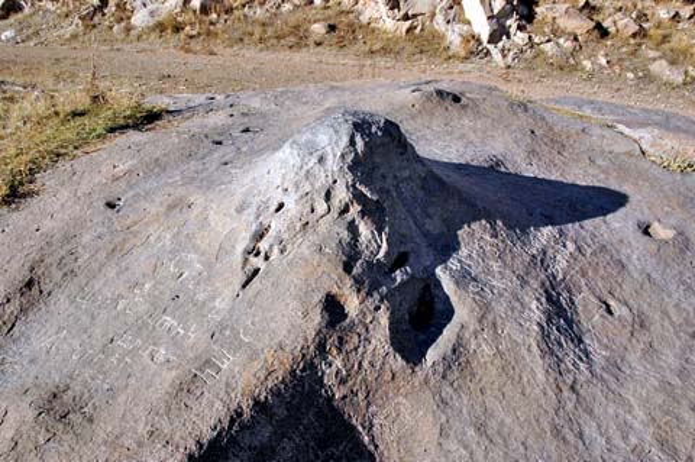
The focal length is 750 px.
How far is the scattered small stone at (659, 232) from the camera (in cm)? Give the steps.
Opposite edges: (647, 225), (673, 238)
Real size ≈ 21.9 cm
Apparent size = √((673 - 647)² + (238 - 225)²) = 29 px
Depth = focal length × real size / apparent size = 750 × 21.9 / 29 = 566.4 cm
